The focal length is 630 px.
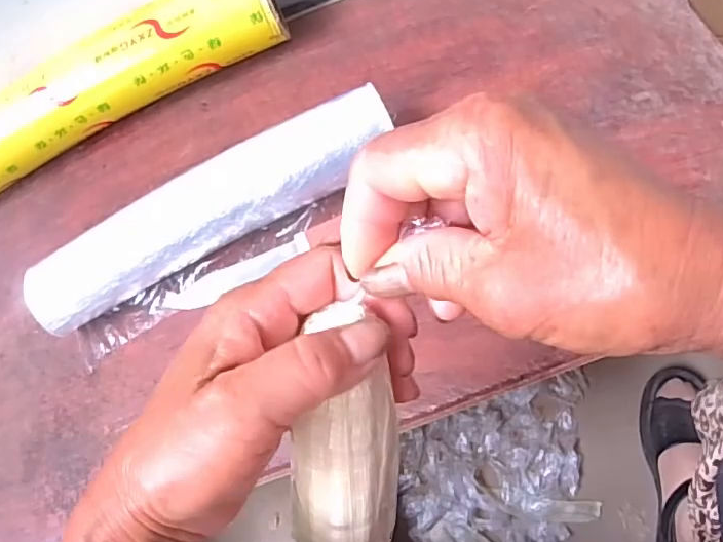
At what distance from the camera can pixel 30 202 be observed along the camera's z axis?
1.830ft

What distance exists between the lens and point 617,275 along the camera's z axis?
5.82 inches

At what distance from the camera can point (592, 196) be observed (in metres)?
0.15

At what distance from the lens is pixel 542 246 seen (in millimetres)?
155

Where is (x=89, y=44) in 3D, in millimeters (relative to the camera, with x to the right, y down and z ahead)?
(-233, -210, 493)

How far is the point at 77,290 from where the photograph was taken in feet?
1.44

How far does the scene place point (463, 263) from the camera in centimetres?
18.0

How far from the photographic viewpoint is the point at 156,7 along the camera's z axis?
488 mm

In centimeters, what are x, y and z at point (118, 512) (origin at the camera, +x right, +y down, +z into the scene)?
(-8.4, 7.7, 19.1)

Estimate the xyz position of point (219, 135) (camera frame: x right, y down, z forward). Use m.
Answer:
(-0.119, -0.120, 0.524)

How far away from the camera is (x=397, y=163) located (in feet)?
0.58

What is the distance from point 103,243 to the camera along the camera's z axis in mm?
439
